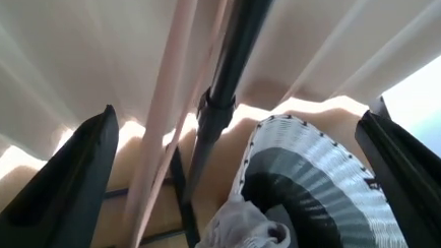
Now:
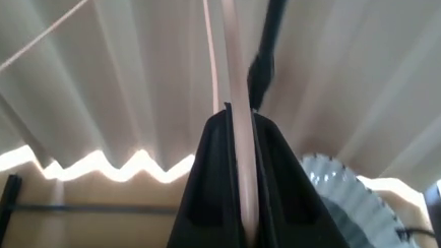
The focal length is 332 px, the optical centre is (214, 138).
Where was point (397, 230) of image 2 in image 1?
[366, 180]
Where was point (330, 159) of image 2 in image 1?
[291, 115]
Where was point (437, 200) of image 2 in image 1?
[381, 108]
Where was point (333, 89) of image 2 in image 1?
[279, 26]
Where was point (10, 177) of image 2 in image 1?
out of view
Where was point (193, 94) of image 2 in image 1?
[115, 66]
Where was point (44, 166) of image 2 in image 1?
out of view
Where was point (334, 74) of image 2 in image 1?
[280, 9]
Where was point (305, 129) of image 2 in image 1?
[251, 70]
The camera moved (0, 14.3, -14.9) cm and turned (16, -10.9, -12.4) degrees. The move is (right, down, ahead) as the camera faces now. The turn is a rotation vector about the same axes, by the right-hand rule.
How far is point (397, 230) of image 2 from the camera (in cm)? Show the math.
In image 1: (366, 180)
Lens distortion: small
With the camera's turn undone = (366, 180) rotated by (-16, 10.9, 12.4) degrees = (444, 340)
Shift in y = 340 - 230 = 110 px
Pixels from centre = 340 - 138 = 202 px
Depth = (focal length × move down - pixels from centre × move ahead) / shift = (332 × 14.3 - 202 × (-14.9)) / 110 = (4747.6 - (-3009.8)) / 110 = 7757.4 / 110 = 70.5 cm
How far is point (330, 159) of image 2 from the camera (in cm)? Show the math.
In image 1: (291, 115)
Lens distortion: small
With the camera's turn undone = (291, 115) rotated by (-16, 10.9, 12.4) degrees = (358, 236)
Shift in y = 236 - 159 = 77 px
Pixels from centre = 236 - 138 = 98 px
Depth = (focal length × move down - pixels from centre × move ahead) / shift = (332 × 14.3 - 98 × (-14.9)) / 77 = (4747.6 - (-1460.2)) / 77 = 6207.8 / 77 = 80.6 cm
